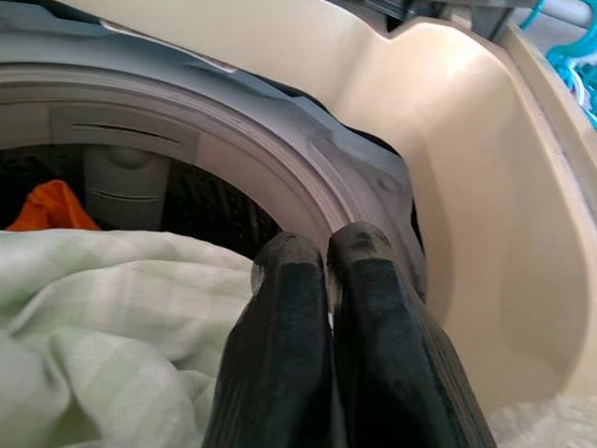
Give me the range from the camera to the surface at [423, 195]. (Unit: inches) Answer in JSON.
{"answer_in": 12.0}
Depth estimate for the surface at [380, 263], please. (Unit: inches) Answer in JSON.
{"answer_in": 2.8}
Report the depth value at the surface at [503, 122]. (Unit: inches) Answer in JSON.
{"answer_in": 10.0}
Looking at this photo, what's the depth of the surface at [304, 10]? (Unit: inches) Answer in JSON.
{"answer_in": 10.9}
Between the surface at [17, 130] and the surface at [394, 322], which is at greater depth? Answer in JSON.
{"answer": "surface at [17, 130]"}
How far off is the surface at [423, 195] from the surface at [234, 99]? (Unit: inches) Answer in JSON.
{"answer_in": 7.3}
